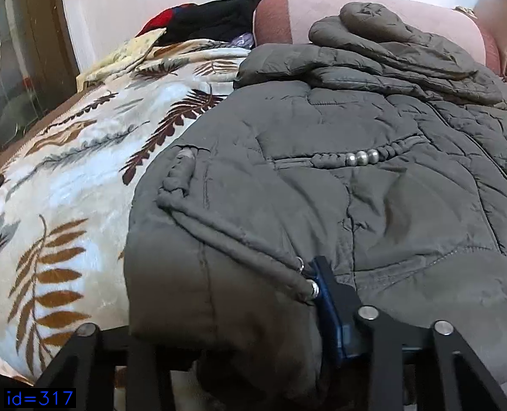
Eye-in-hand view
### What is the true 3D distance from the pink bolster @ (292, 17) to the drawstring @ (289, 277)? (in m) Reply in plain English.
approx 0.70 m

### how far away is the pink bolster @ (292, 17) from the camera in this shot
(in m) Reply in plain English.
The depth is 0.55 m.

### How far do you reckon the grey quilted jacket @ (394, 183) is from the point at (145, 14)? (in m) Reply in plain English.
Just about 1.14 m.

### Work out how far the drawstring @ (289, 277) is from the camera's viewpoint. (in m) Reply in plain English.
The drawstring @ (289, 277) sits about 0.08 m away.

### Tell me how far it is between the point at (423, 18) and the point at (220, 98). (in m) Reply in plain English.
approx 0.65 m

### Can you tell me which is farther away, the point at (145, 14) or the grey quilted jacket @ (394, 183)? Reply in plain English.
The point at (145, 14) is the more distant one.

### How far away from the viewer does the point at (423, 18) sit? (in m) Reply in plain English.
The point at (423, 18) sits about 0.47 m away.

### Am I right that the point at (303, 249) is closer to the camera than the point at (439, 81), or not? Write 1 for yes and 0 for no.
1

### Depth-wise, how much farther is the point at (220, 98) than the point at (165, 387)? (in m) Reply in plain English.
Roughly 0.30 m farther from the camera.

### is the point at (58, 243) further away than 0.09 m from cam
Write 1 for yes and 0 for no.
1

